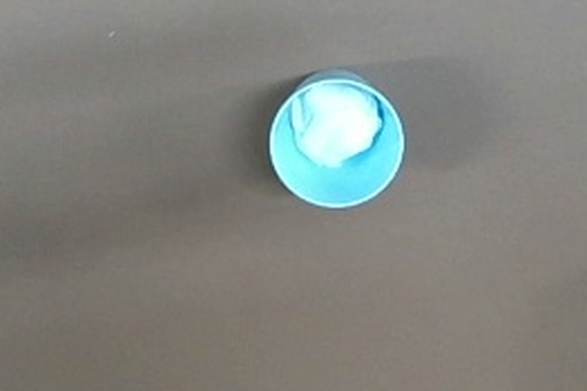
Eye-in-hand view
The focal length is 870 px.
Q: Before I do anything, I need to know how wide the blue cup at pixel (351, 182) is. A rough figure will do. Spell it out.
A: eight centimetres
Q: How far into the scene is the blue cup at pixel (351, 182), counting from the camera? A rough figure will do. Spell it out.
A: fifty-five centimetres
